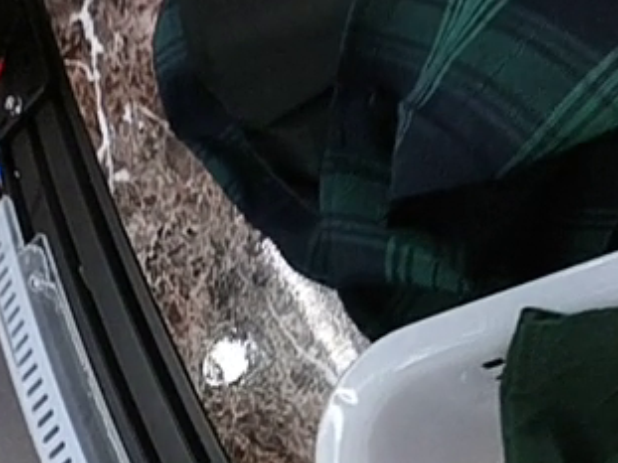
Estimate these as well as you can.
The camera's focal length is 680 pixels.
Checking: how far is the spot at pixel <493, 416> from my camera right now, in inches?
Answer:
Around 8 inches.
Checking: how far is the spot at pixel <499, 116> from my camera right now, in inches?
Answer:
Around 8 inches.
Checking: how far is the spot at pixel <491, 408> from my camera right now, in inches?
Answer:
Around 8 inches.
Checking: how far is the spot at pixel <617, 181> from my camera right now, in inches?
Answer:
Around 10 inches.
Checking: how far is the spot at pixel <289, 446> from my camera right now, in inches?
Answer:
Around 12 inches.
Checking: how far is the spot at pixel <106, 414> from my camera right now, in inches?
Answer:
Around 14 inches.
